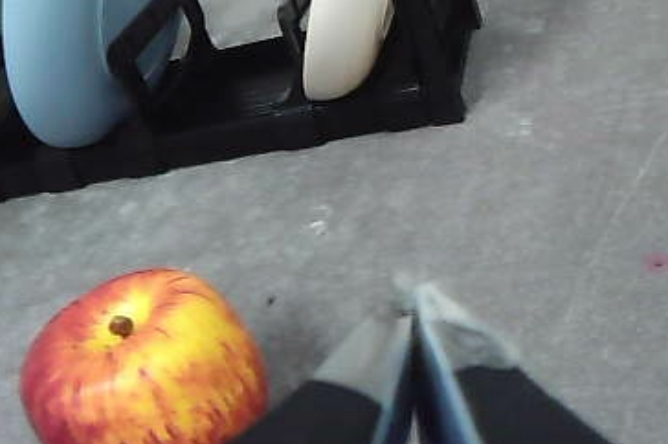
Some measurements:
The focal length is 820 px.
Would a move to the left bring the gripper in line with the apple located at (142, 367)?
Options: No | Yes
Yes
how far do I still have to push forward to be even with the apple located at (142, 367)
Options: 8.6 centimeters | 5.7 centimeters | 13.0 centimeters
8.6 centimeters
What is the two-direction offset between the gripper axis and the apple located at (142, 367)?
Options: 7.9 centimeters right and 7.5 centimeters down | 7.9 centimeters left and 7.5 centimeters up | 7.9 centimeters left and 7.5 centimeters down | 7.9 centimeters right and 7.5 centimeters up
7.9 centimeters left and 7.5 centimeters down
